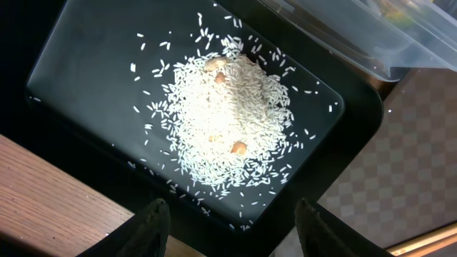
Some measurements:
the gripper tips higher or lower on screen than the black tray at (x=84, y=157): lower
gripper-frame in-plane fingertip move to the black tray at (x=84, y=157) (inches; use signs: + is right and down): [-5.0, 1.6]
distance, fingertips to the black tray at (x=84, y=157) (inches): 6.6
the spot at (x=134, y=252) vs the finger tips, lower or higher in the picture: lower
